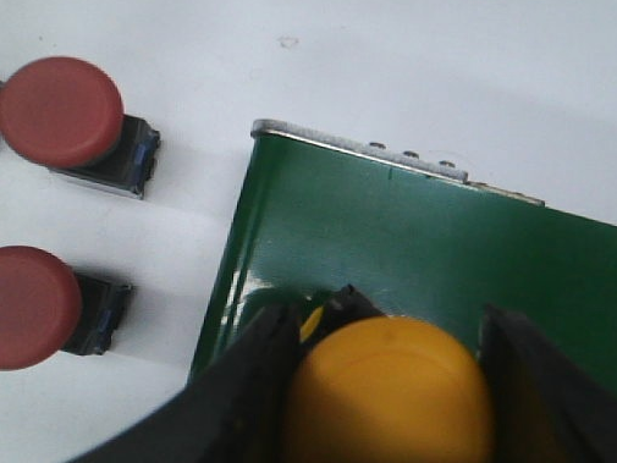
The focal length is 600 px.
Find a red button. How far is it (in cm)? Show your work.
Pixel: (40, 304)
Opposite edges: (40, 251), (40, 360)
Size in the image = 360 - 251 = 109 px
Physical size ≈ 3.4 cm
Depth = focal length · physical size / size in the image = 600 · 3.4 / 109 = 18.7 cm
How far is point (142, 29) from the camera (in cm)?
28.1
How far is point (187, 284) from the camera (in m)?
0.265
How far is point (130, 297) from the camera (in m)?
0.259
